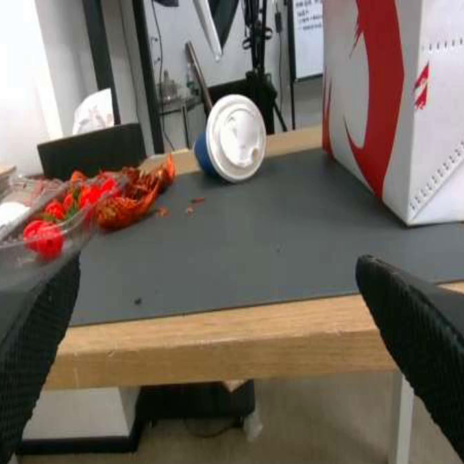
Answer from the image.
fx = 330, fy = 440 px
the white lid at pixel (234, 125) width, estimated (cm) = 8.4
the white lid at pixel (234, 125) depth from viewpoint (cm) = 45.6
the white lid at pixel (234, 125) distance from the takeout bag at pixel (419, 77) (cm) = 25.4
